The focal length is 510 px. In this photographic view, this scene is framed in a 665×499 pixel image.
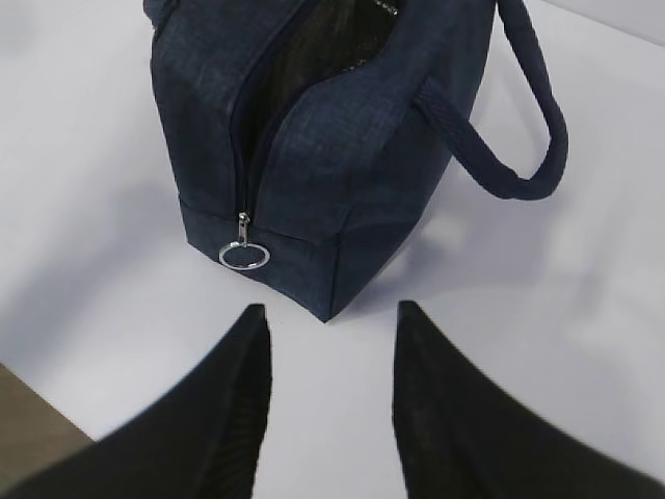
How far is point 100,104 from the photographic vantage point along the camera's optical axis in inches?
17.90

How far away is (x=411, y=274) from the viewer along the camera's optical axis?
1.222ft

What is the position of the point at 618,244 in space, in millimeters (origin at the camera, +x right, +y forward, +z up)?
(213, 385, -11)

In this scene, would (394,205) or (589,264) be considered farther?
(589,264)

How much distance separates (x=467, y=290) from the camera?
0.37 metres

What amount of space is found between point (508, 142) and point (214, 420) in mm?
414

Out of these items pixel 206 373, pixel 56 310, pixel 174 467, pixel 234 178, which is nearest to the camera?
pixel 174 467

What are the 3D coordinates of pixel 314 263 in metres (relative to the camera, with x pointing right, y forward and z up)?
(-0.012, 0.303, -0.020)

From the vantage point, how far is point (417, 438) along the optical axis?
0.09 m

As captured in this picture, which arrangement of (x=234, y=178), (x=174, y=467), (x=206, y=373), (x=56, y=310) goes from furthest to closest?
(x=56, y=310), (x=234, y=178), (x=206, y=373), (x=174, y=467)

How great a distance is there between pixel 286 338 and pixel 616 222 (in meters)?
0.27

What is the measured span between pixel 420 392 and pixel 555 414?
10.93 inches

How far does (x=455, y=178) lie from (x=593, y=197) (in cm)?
10.8

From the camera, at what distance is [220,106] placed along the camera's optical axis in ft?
0.78

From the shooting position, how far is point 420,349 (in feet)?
0.31

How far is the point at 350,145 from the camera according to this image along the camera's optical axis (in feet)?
0.74

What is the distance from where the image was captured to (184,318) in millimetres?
356

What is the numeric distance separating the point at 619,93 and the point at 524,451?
0.49 meters

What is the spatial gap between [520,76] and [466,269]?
22.0 cm

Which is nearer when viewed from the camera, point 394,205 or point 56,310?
point 394,205

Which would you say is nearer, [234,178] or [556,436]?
[556,436]

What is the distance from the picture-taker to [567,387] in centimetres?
33.2

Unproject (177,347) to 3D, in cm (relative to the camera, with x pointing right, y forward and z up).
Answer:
(-10.6, 34.5, -7.9)
